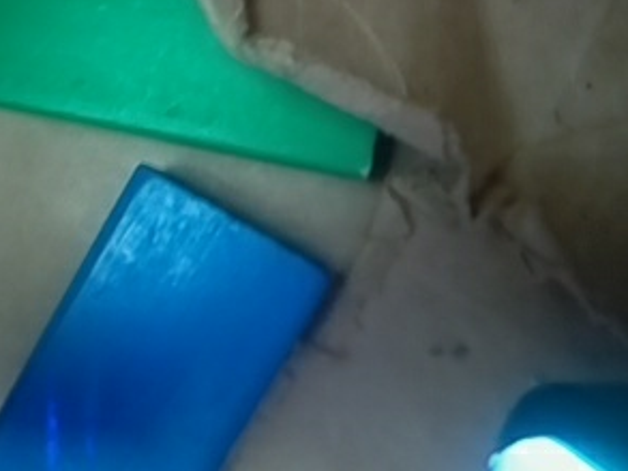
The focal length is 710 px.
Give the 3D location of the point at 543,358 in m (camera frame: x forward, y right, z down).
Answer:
(0.106, 0.033, 0.017)

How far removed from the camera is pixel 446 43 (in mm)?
92

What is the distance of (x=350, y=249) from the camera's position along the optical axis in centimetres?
10.4

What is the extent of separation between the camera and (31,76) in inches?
3.50

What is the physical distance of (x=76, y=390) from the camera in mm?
90

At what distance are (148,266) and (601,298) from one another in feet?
0.201

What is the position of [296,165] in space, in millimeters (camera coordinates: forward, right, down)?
(92, -2, -9)

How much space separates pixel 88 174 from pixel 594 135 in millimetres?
73

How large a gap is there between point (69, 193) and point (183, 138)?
2.4 centimetres

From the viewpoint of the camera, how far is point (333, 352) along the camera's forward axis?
0.346ft

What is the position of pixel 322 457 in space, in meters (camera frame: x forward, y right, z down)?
(0.106, 0.001, 0.032)

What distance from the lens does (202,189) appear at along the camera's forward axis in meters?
0.103

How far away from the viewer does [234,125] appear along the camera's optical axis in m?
0.090

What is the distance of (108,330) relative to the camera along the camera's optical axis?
0.090m

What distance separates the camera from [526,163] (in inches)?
4.04

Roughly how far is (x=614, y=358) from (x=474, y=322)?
0.020 metres

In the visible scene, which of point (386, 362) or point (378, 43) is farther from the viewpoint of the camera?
point (386, 362)
